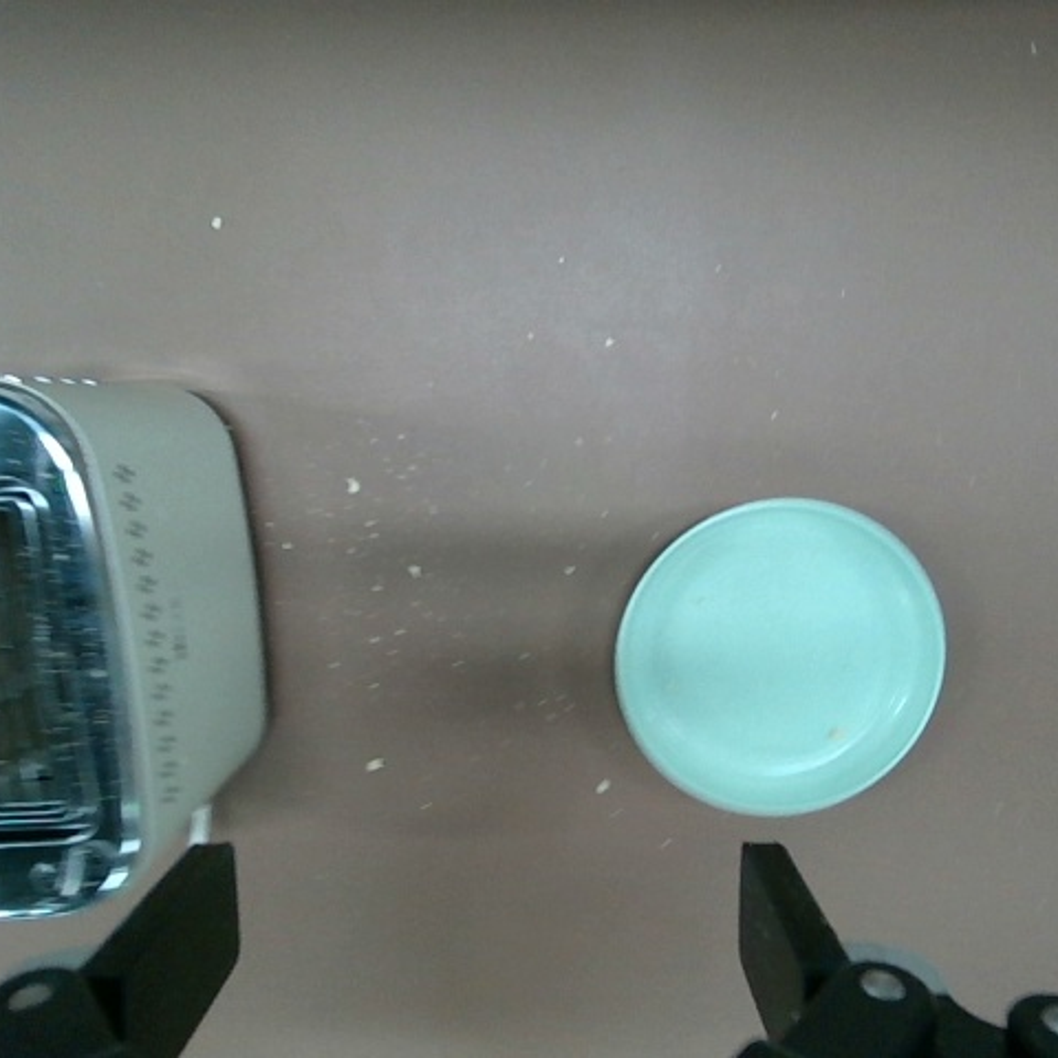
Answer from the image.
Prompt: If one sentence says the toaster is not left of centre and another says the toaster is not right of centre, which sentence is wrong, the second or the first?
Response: the first

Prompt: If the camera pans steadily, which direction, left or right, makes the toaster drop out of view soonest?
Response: right

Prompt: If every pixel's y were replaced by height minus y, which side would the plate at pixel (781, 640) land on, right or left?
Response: right

